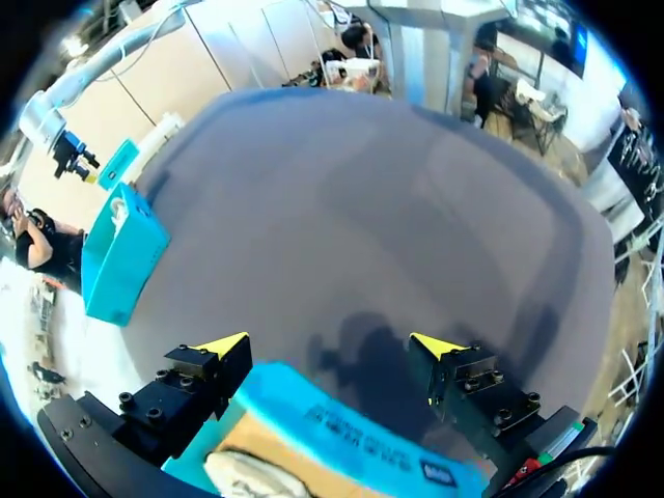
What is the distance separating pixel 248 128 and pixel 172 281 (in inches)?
18.77

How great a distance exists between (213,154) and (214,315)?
47.7cm

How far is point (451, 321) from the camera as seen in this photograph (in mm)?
258

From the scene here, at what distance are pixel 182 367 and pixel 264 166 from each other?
1.531ft

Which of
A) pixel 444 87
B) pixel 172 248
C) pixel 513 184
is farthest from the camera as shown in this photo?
pixel 444 87

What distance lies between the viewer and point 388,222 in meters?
0.334

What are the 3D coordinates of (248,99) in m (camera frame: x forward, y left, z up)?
(0.661, 0.322, 0.607)

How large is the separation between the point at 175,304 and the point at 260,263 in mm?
221

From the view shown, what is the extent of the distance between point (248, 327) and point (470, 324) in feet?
1.083

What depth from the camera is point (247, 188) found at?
1.424ft

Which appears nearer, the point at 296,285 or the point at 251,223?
the point at 296,285

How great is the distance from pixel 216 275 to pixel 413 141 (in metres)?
0.473

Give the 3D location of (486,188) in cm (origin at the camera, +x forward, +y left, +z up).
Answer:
(32.0, -28.9, 12.2)

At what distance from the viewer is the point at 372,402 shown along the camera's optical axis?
239 millimetres

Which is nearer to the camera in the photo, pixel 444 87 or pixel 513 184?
pixel 513 184

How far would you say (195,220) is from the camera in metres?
0.437

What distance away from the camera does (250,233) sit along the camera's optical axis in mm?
382

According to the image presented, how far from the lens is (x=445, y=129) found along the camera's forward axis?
0.395 meters

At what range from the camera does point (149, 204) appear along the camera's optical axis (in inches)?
21.26

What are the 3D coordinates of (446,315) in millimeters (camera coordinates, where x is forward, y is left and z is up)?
(262, -159, -85)

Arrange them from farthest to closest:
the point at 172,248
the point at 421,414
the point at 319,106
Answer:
the point at 319,106 → the point at 172,248 → the point at 421,414

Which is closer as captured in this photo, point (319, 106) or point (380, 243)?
point (380, 243)

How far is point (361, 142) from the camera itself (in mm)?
418
